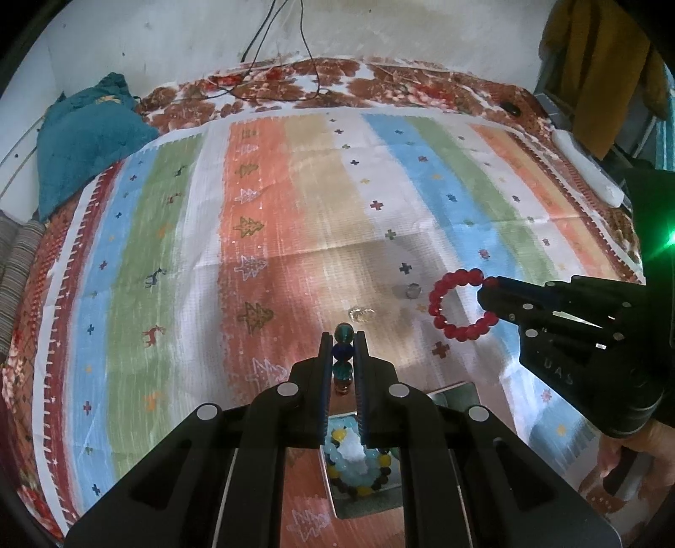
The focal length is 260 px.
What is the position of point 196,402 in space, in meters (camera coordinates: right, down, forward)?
(-0.149, 0.128, 0.213)

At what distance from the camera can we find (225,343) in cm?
25.0

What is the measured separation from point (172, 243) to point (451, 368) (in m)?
0.398

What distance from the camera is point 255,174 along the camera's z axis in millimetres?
395

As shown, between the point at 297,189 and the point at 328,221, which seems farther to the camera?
the point at 297,189

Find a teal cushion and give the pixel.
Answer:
[85, 143]

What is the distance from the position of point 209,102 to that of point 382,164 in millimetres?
540

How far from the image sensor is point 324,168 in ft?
1.358

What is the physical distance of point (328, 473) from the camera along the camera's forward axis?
0.625 ft

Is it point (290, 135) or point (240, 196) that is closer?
point (240, 196)

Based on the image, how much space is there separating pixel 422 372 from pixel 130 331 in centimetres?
35.6

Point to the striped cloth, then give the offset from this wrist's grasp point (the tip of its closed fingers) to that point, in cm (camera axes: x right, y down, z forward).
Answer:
(253,177), offset (-14.6, -20.1, 25.9)

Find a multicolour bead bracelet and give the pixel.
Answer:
(343, 358)

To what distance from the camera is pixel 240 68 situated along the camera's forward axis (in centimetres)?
59.7

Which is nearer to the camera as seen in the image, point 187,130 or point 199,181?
point 199,181

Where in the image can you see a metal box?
(462, 390)

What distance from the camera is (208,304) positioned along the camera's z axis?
0.892 ft

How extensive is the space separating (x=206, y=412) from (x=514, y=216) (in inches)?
20.79

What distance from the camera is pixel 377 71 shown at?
2.129 feet

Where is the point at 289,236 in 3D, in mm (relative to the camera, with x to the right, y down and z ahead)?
(-70, -55, 336)

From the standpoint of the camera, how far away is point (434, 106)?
640 mm
